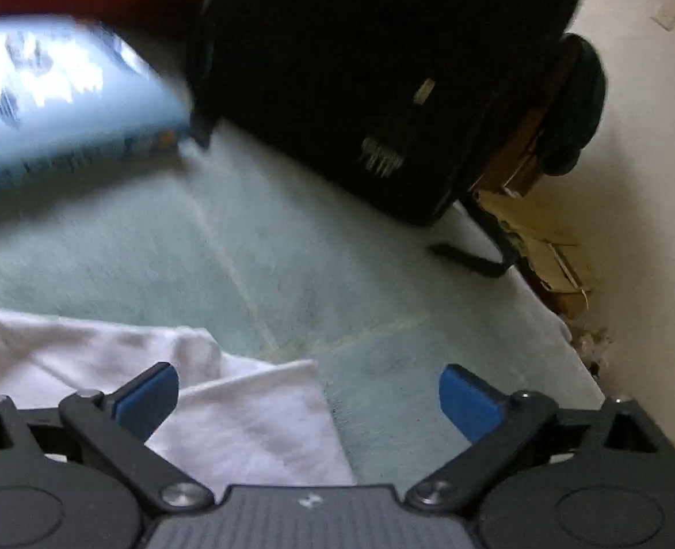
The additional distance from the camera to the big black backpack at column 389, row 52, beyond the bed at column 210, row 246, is 0.093m.
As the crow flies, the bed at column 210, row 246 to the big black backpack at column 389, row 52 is 0.233m.
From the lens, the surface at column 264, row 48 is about 0.328m away.
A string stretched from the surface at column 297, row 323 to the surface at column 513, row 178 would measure 1.169m.
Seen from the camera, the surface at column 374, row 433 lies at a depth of 0.218m.
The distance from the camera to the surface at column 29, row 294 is 0.156m.
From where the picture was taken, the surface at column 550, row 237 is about 1.139m away.
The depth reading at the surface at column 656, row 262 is 1.091m.
